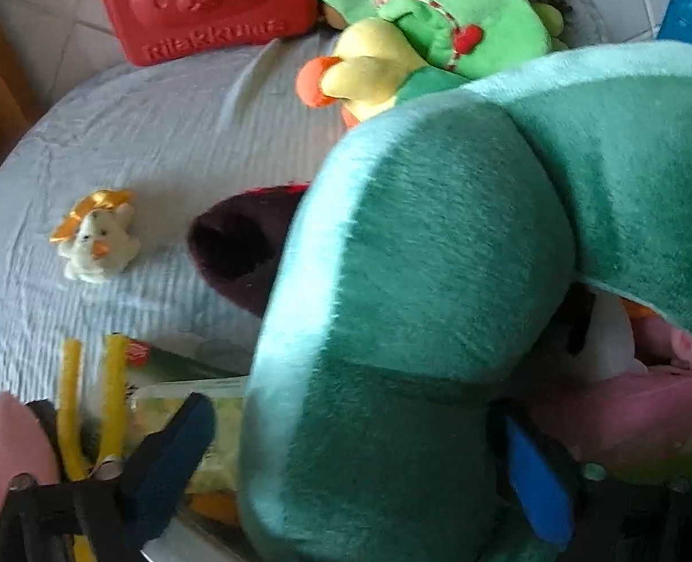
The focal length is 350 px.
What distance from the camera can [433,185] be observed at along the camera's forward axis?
81 mm

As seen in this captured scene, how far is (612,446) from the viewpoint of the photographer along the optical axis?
11.3 cm

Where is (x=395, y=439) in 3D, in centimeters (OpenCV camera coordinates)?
(1.2, 4.0, 8.1)

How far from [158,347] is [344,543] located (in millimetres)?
169

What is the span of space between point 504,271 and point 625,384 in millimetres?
116

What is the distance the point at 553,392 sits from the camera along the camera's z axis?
142 mm

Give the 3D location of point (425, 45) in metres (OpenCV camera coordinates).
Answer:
(0.059, -0.179, 0.216)

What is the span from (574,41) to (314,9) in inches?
13.14

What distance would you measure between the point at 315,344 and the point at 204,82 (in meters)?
0.415

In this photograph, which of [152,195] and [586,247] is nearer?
[586,247]

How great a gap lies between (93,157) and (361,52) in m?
0.319

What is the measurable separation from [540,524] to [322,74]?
250mm

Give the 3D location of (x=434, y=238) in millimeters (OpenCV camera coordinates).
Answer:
(21, -10, 81)

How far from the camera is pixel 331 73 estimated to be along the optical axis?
196 mm

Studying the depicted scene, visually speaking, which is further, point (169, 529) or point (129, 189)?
point (129, 189)

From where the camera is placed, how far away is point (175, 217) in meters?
0.260

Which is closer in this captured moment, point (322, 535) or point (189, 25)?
point (322, 535)

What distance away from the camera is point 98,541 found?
41 millimetres

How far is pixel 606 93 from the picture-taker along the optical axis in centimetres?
6.6

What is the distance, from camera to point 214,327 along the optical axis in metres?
0.216

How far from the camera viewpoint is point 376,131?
0.287 ft

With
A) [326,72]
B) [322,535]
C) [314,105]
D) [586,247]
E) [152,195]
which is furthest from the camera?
[152,195]

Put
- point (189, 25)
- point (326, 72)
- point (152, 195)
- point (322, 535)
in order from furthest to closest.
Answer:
point (189, 25) > point (152, 195) > point (326, 72) > point (322, 535)
